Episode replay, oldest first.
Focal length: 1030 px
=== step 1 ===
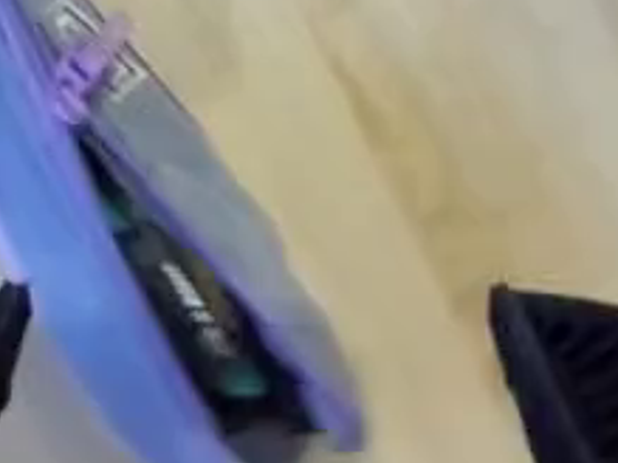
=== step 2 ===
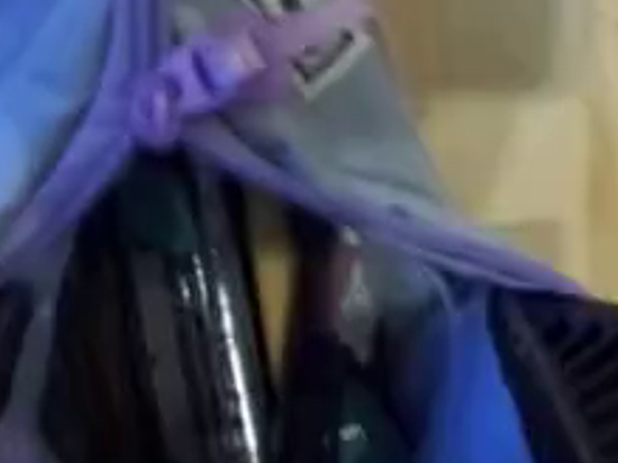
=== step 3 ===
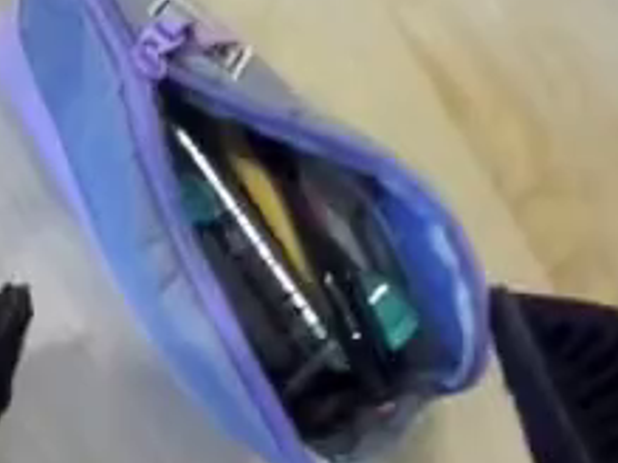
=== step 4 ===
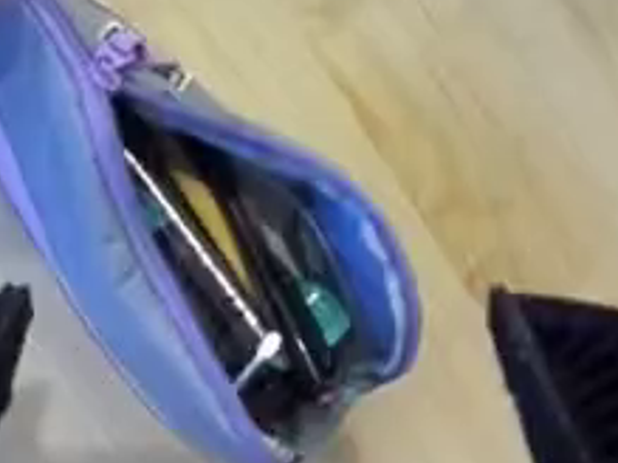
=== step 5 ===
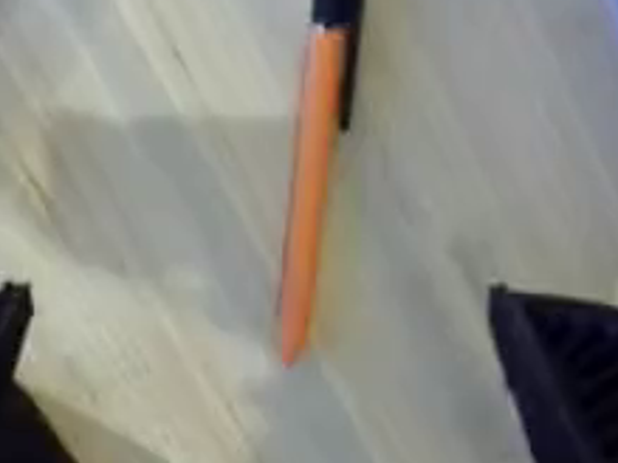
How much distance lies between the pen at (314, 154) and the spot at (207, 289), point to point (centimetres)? 6.2 centimetres
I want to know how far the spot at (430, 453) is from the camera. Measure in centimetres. 35.9 centimetres
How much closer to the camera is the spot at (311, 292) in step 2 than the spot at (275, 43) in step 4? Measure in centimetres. 21.7 centimetres
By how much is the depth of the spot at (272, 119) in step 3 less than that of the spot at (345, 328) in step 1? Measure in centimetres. 9.6 centimetres
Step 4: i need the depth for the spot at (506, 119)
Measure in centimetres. 51.1 centimetres
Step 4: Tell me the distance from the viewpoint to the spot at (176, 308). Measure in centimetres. 35.2 centimetres
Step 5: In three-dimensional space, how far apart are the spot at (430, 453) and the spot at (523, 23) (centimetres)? 15.1 centimetres
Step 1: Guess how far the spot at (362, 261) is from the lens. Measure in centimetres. 43.6 centimetres
